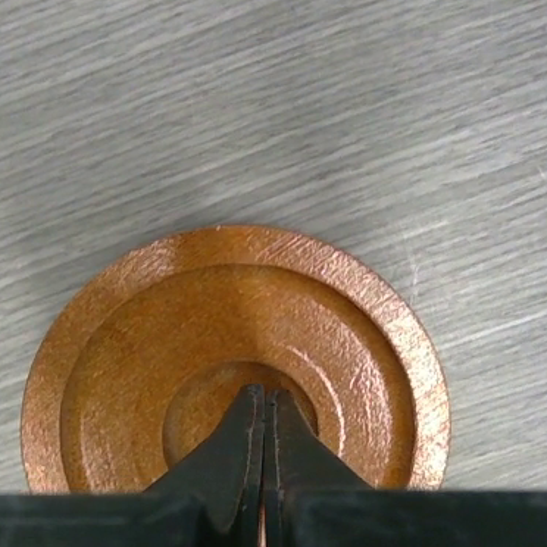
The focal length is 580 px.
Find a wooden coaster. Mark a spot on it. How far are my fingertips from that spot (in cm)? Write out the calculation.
Where the fingertips would meet: at (264, 400), depth ≈ 14.9 cm
Wooden coaster: at (211, 310), depth ≈ 14.3 cm
Forward = object depth - fingertip depth = 14.3 - 14.9 = -0.6 cm
Right of the fingertips ≈ -1.3 cm
Down from the fingertips ≈ -2.3 cm
Total distance = √(forward² + right² + down²) = √((-0.6)² + (-1.3)² + (-2.3)²) = 2.7 cm
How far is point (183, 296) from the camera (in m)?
0.142
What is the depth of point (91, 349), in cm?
14.2
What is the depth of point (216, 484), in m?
0.084
